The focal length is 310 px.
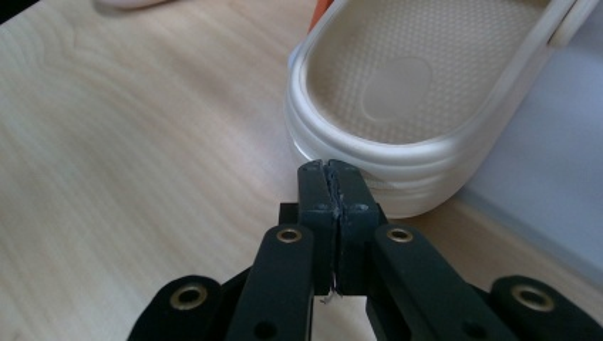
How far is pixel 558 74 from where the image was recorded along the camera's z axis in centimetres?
16.0

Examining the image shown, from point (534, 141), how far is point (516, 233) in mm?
45

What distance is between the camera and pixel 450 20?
14.0 centimetres

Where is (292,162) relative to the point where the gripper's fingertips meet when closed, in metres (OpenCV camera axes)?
(-0.013, -0.011, 0.056)

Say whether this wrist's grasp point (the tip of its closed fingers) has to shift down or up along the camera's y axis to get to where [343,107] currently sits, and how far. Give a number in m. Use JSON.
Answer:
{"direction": "up", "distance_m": 0.032}

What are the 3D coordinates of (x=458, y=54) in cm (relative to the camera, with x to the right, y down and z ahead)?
(6.5, -4.8, 12.6)

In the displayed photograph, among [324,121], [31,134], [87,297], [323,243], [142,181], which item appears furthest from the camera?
[31,134]

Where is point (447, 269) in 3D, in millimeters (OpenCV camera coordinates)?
(29, 20, 61)

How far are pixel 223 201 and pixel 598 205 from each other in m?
0.17

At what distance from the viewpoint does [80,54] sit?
23.8 centimetres

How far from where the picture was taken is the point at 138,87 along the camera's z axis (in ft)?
0.70

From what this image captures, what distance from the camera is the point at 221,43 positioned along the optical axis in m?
0.22

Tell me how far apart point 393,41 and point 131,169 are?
0.16 m

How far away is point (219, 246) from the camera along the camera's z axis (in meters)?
0.15

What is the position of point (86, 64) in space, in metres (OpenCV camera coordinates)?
(-0.162, -0.080, 0.231)

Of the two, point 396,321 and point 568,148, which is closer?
point 396,321

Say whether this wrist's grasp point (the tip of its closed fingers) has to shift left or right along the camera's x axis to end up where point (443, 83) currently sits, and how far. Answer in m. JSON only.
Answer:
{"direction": "right", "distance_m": 0.047}

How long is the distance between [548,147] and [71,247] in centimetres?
24.4

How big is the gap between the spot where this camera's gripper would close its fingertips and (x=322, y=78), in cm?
4.8

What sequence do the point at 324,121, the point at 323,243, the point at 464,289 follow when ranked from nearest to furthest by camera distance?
the point at 464,289 < the point at 323,243 < the point at 324,121

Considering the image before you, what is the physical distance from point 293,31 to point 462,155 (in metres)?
0.16

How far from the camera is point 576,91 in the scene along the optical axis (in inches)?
6.05

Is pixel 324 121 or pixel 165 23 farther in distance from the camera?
pixel 165 23

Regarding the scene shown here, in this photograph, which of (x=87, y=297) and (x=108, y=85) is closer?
(x=87, y=297)

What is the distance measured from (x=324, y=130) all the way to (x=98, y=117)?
0.18 metres

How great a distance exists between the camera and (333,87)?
0.13 meters

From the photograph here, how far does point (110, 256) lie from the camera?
0.16m
